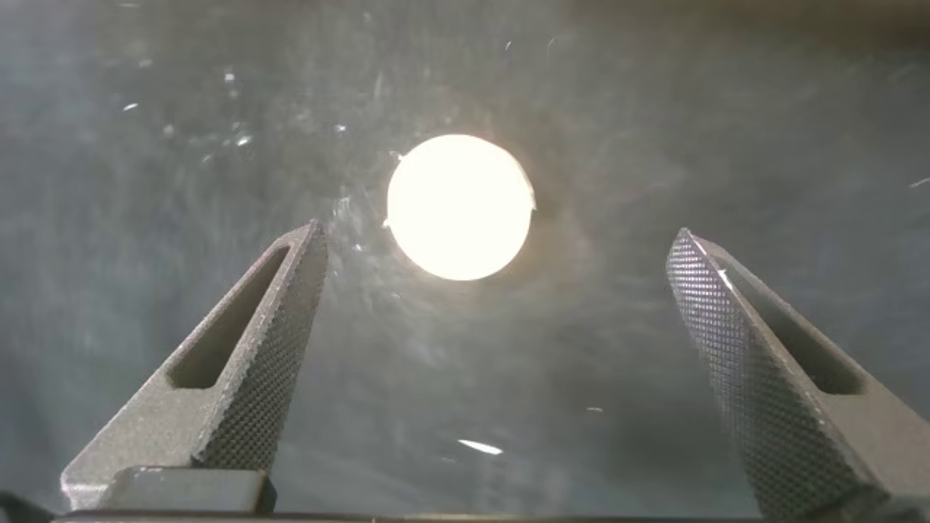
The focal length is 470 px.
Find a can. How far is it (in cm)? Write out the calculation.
Pixel: (458, 207)
Edge pixels: (390, 178), (527, 236)
Span in the image = sqrt((527 - 390)**2 + (236 - 178)**2) = 149 px
Physical span ~ 6.9 cm
Distance = focal length * physical span / span in the image = 470 * 6.9 / 149 = 21.8 cm
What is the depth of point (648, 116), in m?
0.220
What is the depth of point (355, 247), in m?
0.277
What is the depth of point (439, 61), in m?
0.238
